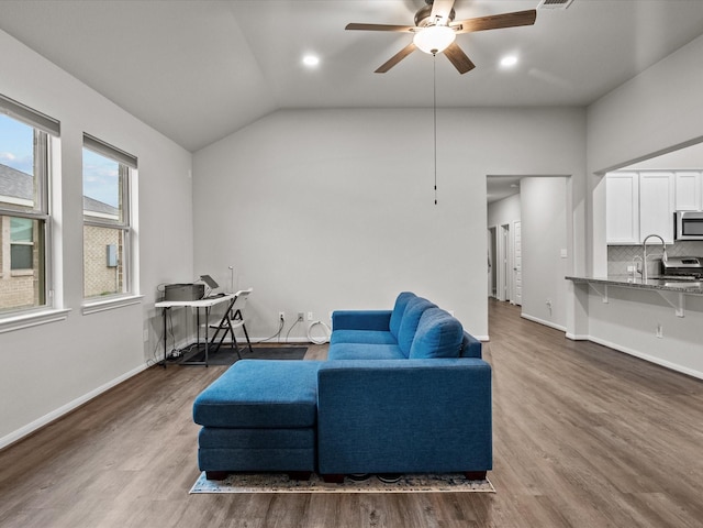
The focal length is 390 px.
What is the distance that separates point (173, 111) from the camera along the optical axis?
14.0 ft

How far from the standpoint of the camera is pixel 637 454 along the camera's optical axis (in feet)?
7.59

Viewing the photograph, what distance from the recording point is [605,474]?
211cm

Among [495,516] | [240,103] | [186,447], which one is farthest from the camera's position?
[240,103]

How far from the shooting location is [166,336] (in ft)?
15.1

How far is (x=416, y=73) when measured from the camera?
14.3 ft

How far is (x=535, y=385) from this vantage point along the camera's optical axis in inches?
140

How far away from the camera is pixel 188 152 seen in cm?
536

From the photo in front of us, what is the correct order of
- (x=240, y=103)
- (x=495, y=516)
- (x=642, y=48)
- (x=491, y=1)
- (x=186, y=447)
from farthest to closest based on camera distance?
(x=240, y=103) → (x=642, y=48) → (x=491, y=1) → (x=186, y=447) → (x=495, y=516)

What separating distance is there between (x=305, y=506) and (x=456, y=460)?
2.54 feet

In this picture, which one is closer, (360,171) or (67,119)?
(67,119)

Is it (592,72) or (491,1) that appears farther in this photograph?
(592,72)

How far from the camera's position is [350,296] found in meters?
5.40

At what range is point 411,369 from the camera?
6.49 feet

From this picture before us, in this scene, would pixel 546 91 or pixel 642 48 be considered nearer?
pixel 642 48

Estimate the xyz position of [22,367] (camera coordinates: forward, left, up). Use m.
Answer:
(2.62, 2.19, -0.69)

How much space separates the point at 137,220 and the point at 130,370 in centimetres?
153

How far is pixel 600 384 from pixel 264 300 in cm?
395

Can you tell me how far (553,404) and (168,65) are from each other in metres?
4.33

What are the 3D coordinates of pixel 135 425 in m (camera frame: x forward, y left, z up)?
(2.79, 1.53, -1.14)

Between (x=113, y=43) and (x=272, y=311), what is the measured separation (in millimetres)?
3432

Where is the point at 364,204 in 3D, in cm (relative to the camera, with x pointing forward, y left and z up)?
(539, -17, 82)

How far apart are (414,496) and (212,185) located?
4.72 metres
